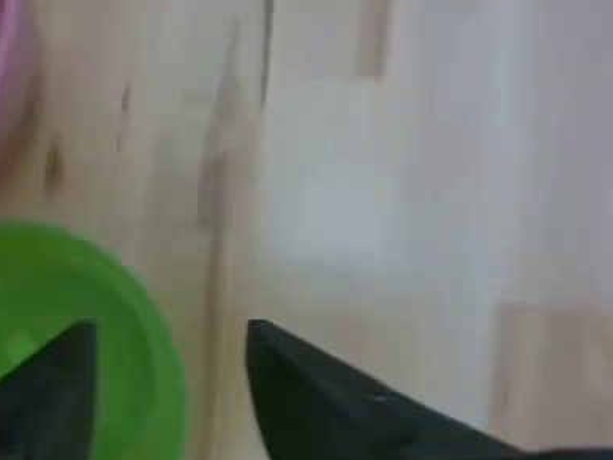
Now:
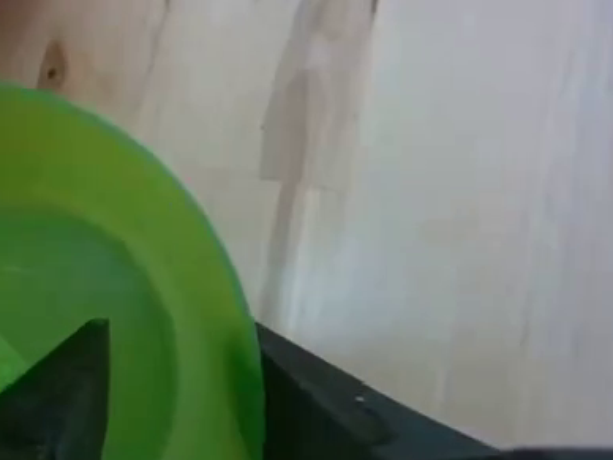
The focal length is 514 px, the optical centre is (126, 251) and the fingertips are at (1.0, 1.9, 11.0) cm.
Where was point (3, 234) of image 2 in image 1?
[38, 291]
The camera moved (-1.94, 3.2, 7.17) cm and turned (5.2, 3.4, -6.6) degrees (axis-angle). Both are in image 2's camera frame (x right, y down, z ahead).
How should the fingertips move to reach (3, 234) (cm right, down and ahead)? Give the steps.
In image 1: (38, 291)
Lens distortion: small
With the camera's turn undone = (38, 291) rotated by (-5.2, -3.4, 6.6) degrees = (-2, 327)
Parallax in y = 327 - 234 = 93 px
Pixels from centre = 327 - 251 = 76 px
Depth = (focal length * move down - pixels from centre * move ahead) / parallax = (514 * 3.2 - 76 * 7.17) / 93 = (1644.8 - 544.92) / 93 = 1099.88 / 93 = 11.8 cm
Right of the camera = (x - centre x) * depth / focal length = (3 - 126) * 11.8 / 514 = -2.8 cm
Down from the camera = (y - centre y) * depth / focal length = (234 - 251) * 11.8 / 514 = -0.4 cm
From the fingertips = (right, down, depth) - fingertips = (-2.8, -0.4, 11.8) - (1.0, 1.9, 11.0) = (-3.8, -2.3, 0.8) cm
If I closed now, would that point be between the fingertips? no
